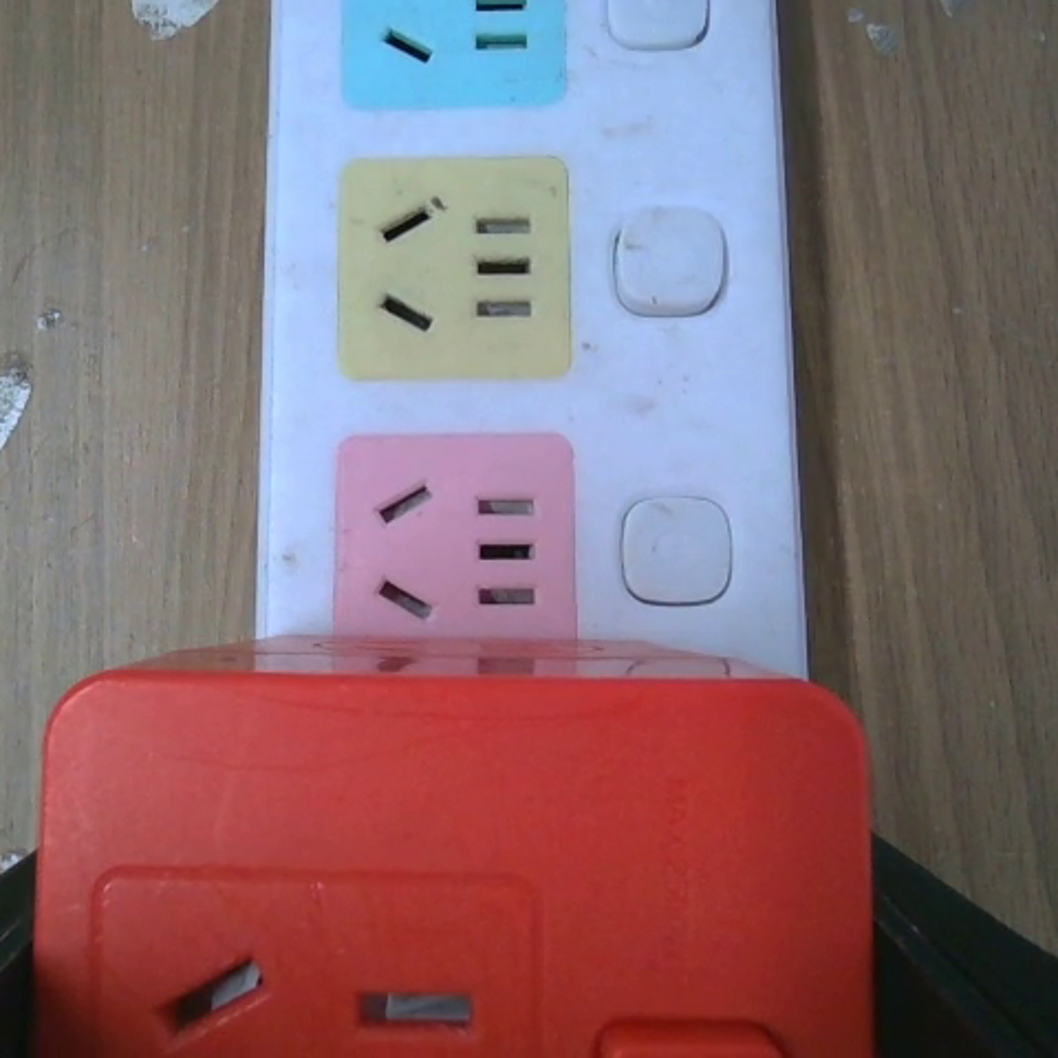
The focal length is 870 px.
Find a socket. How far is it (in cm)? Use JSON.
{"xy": [452, 243], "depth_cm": 12.6}
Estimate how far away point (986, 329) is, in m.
0.153
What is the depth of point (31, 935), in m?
0.061
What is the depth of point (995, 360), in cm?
15.2
